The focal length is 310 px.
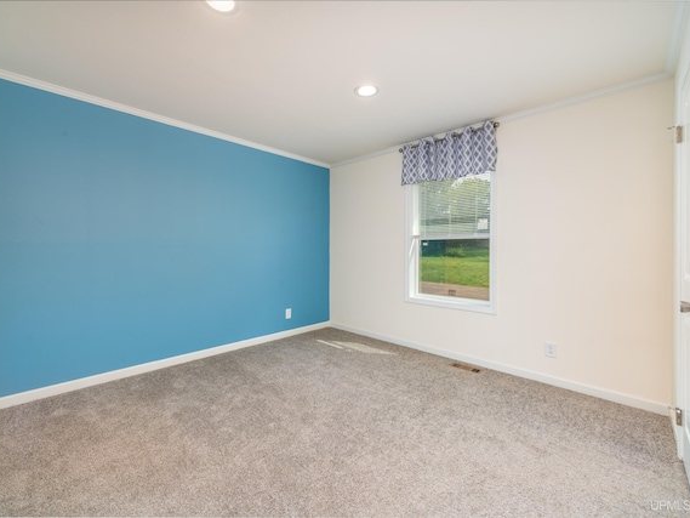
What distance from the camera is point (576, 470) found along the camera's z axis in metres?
1.71

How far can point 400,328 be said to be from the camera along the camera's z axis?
3.86 meters

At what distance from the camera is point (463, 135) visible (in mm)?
3188

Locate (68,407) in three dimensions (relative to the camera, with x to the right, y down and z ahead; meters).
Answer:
(-2.03, 1.08, 2.20)

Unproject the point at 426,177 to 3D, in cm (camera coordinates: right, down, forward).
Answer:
(90, -91, 352)

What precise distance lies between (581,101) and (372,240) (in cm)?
239

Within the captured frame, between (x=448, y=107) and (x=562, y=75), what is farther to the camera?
(x=448, y=107)

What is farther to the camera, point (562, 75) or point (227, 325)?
point (227, 325)

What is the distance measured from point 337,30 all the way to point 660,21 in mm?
1764

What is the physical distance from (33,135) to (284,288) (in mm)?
2736

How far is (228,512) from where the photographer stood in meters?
1.37

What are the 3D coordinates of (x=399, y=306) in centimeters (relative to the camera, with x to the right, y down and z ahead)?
(66, 58, 387)

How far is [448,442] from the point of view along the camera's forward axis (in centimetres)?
193

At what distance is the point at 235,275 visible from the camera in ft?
11.7

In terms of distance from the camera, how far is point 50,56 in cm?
196

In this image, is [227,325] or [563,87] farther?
[227,325]

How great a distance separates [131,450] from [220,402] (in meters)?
0.66

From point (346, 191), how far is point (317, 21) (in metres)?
2.75

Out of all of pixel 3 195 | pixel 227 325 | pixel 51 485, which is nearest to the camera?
pixel 51 485

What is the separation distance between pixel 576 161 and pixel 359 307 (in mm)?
2794

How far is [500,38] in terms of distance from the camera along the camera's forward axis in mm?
1872

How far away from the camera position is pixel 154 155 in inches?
114

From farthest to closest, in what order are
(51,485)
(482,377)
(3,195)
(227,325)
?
(227,325), (482,377), (3,195), (51,485)
